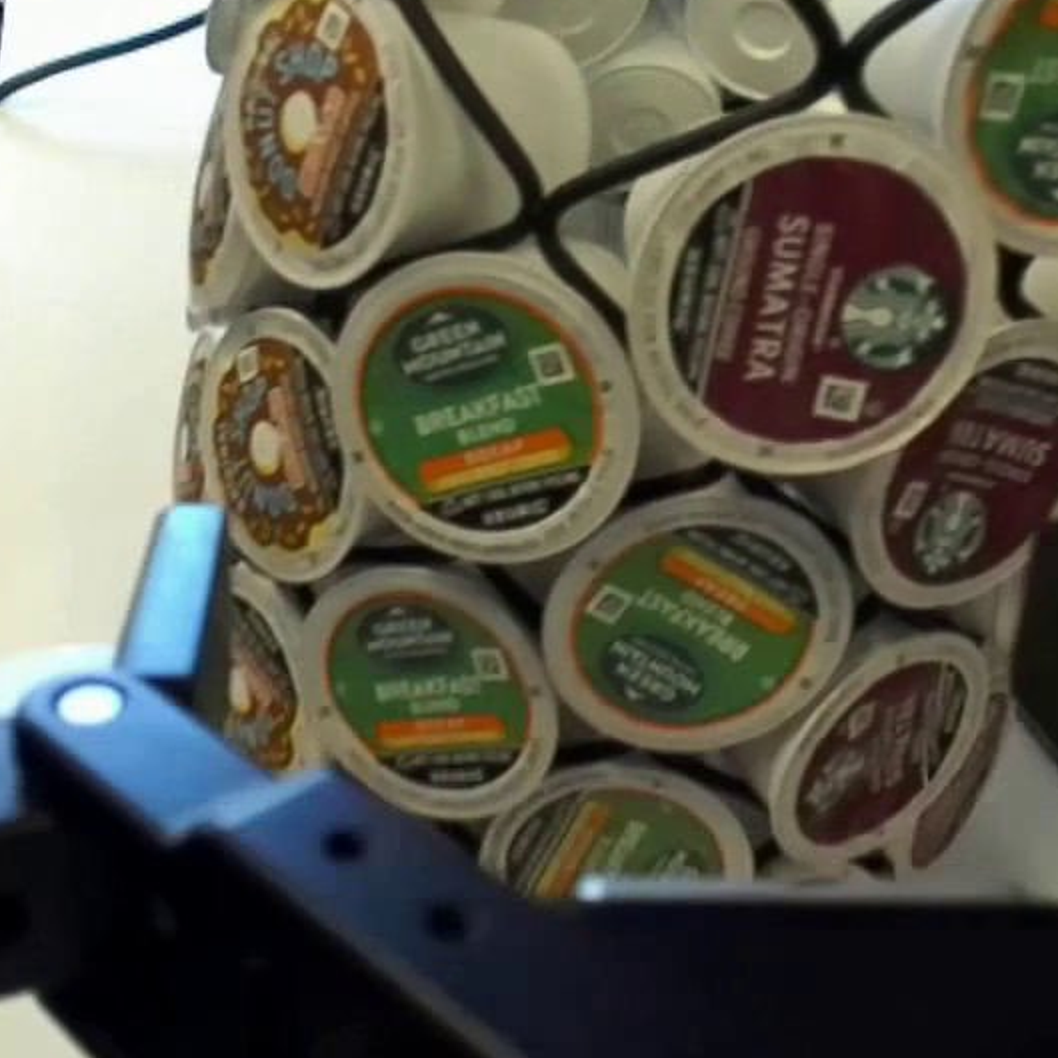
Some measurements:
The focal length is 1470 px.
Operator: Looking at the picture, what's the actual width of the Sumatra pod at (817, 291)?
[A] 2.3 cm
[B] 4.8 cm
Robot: B
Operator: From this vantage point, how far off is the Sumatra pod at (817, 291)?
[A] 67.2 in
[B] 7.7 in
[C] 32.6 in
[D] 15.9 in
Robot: B
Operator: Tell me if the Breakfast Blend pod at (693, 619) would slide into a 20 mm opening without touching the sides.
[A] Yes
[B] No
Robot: B
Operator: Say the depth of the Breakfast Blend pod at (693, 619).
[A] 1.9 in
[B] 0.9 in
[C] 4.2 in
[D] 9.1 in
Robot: D
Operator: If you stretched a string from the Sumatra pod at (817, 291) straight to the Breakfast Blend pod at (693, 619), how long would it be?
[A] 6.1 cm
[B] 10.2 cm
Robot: A
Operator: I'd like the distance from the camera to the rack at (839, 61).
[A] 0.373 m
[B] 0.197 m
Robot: B
